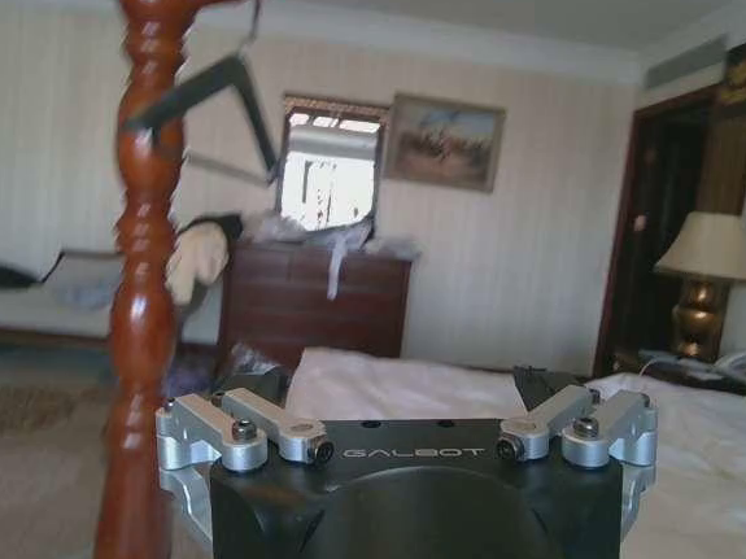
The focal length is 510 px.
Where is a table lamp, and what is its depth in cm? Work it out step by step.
Pixel: (707, 254)
Endpoints: (675, 330), (733, 216)
Span in pixels = sqrt((733 - 675)^2 + (330 - 216)^2) = 128 px
Real span ≈ 63.0 cm
Depth = focal length * real span / span in pixels = 510 * 63.0 / 128 = 251.0 cm
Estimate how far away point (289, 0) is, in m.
3.475
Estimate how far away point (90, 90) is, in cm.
350.8
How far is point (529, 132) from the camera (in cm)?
375.1
